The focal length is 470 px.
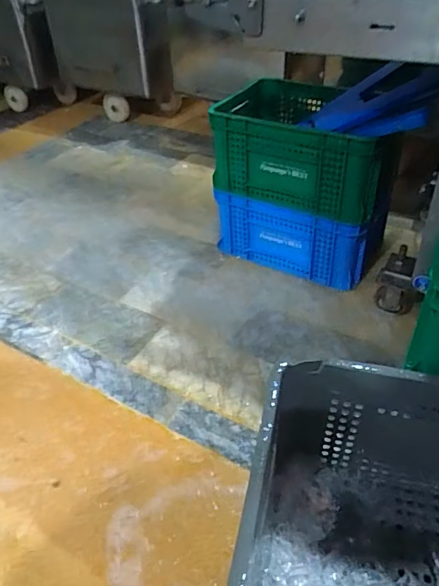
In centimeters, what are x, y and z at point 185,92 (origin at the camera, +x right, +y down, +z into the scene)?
(-18.9, -112.9, 266.3)

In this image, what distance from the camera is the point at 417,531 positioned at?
2.314ft

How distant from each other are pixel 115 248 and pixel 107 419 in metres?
0.782

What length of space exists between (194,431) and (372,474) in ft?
1.617

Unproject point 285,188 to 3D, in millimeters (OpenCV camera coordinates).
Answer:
(198, -314, 1417)

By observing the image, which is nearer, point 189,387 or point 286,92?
point 189,387

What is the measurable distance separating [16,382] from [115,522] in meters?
0.507

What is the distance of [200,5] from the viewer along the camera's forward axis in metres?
1.110

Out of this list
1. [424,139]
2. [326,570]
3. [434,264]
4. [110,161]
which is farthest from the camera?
[110,161]

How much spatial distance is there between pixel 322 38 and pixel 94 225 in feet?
3.781

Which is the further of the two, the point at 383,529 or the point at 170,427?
the point at 170,427

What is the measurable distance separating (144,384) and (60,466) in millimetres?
286

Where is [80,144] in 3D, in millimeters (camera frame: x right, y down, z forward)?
(-748, -799, 2539)

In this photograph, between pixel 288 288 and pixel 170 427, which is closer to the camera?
pixel 170 427

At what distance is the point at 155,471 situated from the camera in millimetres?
1077

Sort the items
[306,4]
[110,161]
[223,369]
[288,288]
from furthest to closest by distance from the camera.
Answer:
[110,161]
[288,288]
[223,369]
[306,4]

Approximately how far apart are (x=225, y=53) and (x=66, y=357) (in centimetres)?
186.8

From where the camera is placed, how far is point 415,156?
6.369 ft

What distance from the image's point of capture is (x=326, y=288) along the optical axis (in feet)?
5.039

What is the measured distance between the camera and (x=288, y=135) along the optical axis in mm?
1319

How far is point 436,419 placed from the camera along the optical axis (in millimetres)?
647

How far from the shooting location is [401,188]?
79.57 inches

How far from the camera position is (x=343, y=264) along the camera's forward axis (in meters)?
1.471
